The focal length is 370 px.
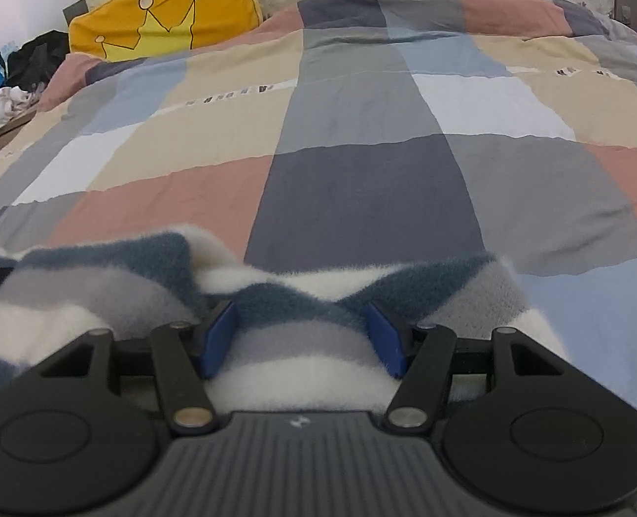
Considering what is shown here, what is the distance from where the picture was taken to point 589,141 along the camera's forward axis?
296mm

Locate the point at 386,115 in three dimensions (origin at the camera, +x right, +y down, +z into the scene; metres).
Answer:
(0.074, -0.151, 0.365)

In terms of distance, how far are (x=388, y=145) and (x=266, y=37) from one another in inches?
19.82

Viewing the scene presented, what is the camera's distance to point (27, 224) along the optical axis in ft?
1.135

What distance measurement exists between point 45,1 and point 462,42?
1.576 m

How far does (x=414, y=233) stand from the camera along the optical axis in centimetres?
23.6

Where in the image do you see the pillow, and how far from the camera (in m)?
(167, 14), 0.762 m

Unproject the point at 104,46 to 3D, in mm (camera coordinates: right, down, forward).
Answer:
(-624, -610, 801)

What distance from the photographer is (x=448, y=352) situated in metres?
0.083

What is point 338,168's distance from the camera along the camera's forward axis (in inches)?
12.00

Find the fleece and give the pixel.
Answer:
[286,308]

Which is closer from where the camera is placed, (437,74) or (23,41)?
(437,74)

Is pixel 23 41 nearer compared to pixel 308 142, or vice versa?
pixel 308 142

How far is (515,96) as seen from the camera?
379 millimetres

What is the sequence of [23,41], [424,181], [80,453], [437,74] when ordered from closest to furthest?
[80,453], [424,181], [437,74], [23,41]

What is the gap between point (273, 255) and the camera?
0.793 feet

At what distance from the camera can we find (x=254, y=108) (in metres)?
0.437

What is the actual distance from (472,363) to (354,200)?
0.198 metres

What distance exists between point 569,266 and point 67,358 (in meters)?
0.257
